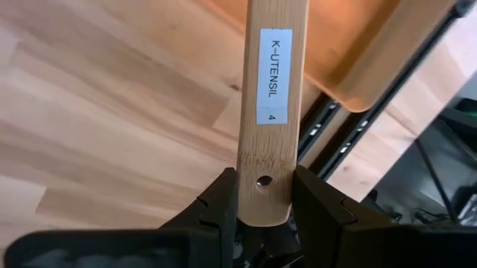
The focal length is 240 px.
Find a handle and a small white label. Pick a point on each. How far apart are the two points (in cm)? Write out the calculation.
Handle: at (277, 17), depth ≈ 8.7 cm
Small white label: at (276, 38), depth ≈ 8.8 cm
Gap in the image plane ≈ 0.7 cm
Depth gap = 8.8 - 8.7 = 0.1 cm
Distance = √(gap in the image plane² + depth gap²) = √(0.7² + 0.1²) = 0.7 cm
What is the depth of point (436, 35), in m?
0.270
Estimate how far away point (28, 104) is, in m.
0.202
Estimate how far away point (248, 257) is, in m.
0.249
